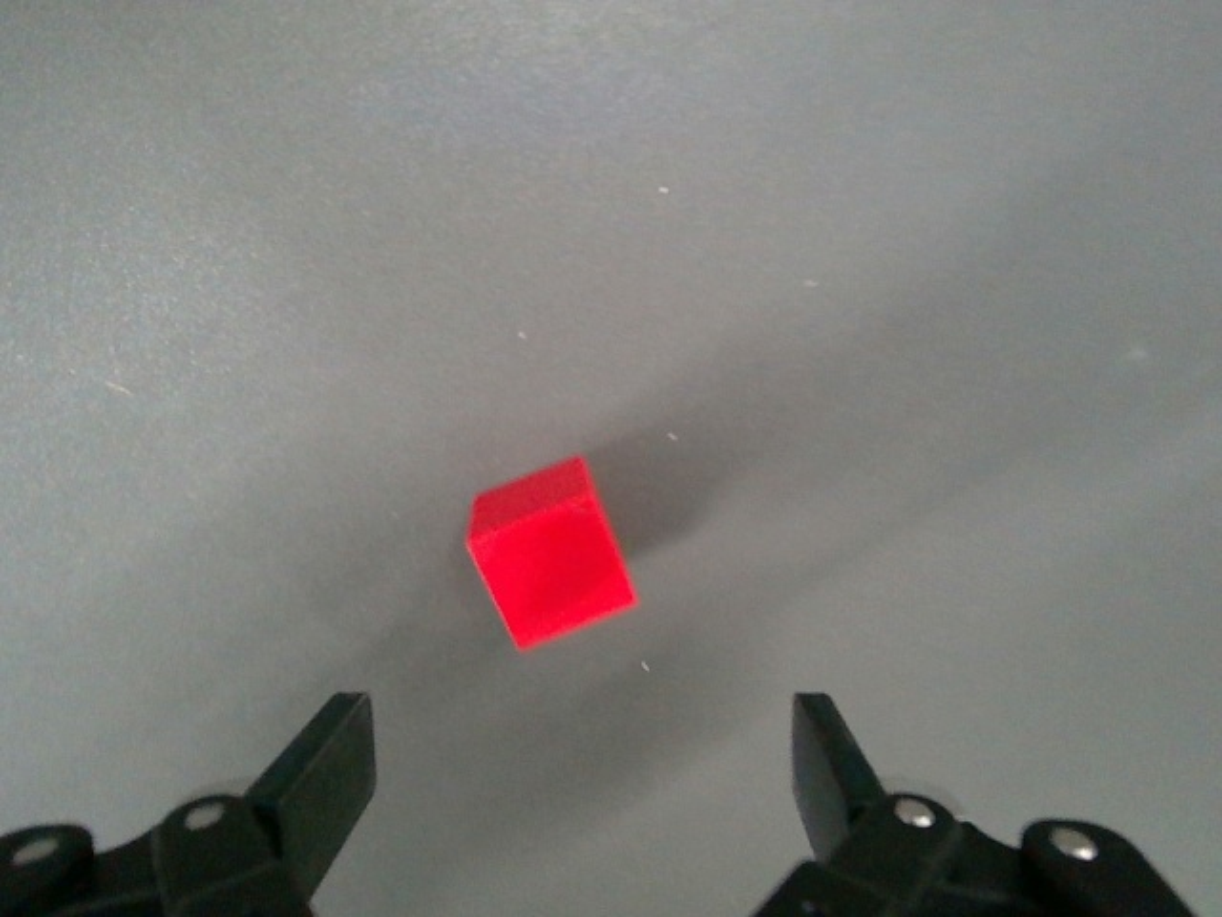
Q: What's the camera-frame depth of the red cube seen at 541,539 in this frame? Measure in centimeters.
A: 18.4 centimeters.
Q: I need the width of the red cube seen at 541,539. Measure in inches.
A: 1.3 inches.
